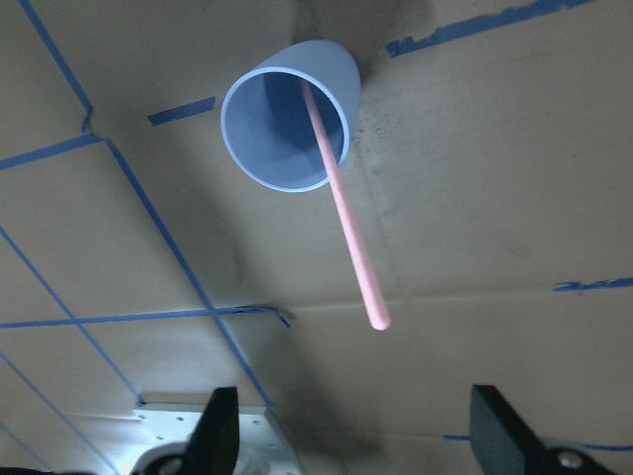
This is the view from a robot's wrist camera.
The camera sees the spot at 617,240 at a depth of 37.1 cm.
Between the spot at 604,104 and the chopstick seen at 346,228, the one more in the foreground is the chopstick seen at 346,228.
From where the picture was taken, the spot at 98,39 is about 38.1 cm away.
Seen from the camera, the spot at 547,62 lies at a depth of 30.9 cm.
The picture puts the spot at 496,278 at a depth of 42.3 cm.
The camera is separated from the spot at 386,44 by 32.8 cm.
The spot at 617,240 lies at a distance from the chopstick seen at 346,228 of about 26.1 cm.
